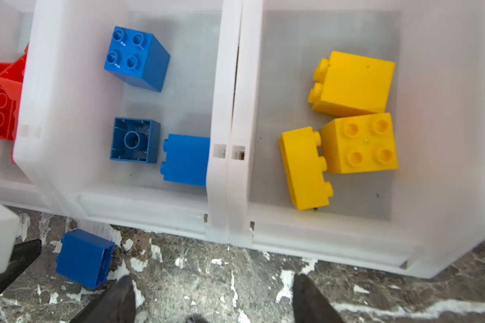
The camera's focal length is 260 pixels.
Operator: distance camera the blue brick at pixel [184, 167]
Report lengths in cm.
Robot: 18.3 centimetres
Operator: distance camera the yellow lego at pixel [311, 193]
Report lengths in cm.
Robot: 16.5 centimetres
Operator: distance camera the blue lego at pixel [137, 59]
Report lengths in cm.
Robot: 18.5 centimetres
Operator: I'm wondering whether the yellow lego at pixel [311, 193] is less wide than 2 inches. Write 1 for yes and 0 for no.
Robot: 1
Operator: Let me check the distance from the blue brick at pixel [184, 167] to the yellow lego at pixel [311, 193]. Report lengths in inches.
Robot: 3.3 inches
